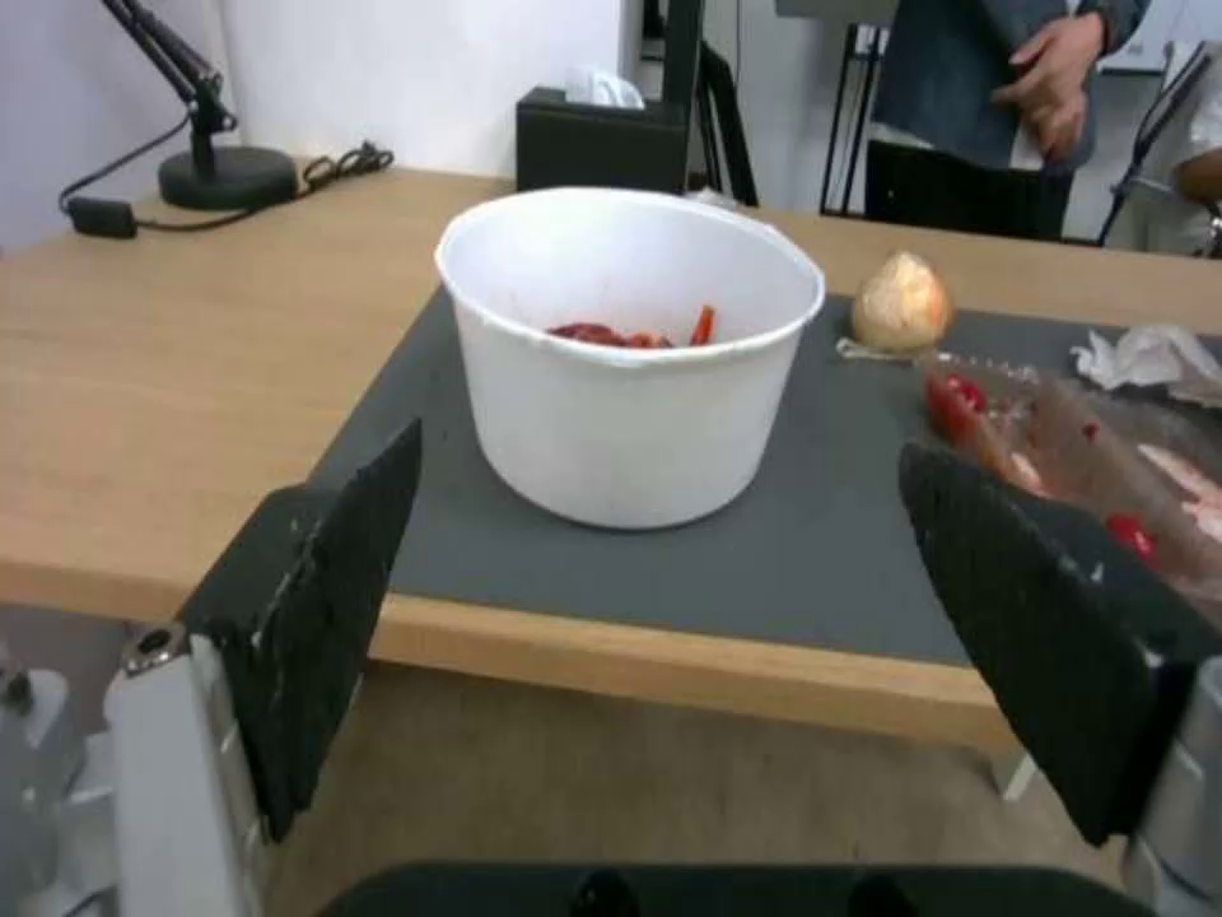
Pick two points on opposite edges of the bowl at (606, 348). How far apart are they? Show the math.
Real size ≈ 22.5 cm
Opposite edges: (554, 515), (655, 193)
Size in the image = √((655 − 554)² + (515 − 193)²) = 337 px
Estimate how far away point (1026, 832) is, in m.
1.111
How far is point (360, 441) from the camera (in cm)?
38.5
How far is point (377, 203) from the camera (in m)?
0.739
